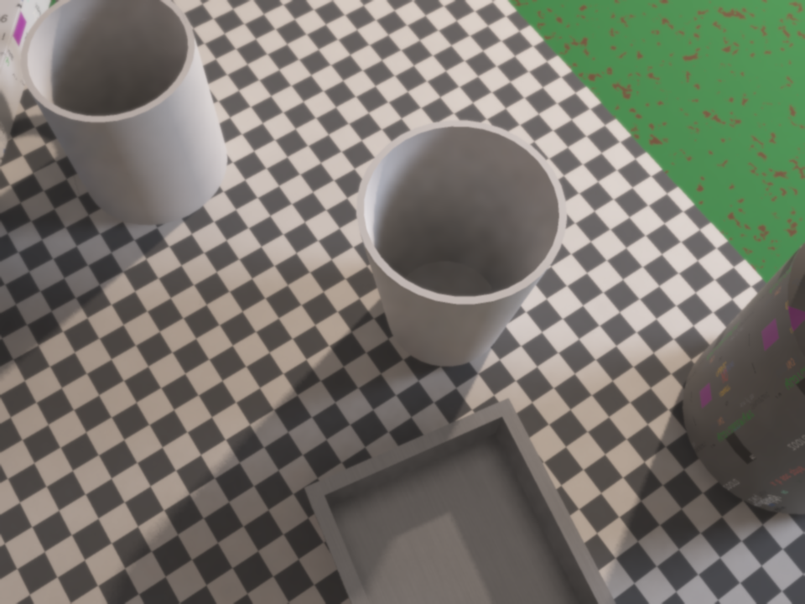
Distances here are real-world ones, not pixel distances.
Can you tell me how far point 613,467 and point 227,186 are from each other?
0.241m

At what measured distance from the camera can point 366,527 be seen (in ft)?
1.309

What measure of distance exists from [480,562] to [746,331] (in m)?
0.150

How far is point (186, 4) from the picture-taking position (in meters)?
0.521

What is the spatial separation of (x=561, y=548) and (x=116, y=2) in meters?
0.318

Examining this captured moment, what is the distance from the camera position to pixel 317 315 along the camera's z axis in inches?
17.46

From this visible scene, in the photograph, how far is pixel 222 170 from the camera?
1.543 feet

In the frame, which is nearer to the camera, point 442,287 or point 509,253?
point 509,253

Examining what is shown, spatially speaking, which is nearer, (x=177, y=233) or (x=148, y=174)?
(x=148, y=174)

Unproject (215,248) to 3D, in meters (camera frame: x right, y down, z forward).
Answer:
(-0.095, -0.027, 0.457)

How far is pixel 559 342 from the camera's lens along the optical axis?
0.440 metres

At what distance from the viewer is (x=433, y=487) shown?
0.407 metres

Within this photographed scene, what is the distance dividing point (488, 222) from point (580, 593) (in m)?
0.168

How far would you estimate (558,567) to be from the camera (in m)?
0.394

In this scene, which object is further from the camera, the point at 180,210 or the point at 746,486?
the point at 180,210

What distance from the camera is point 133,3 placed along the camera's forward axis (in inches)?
16.42

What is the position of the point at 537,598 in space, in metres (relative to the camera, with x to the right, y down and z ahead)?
(0.059, 0.128, 0.388)
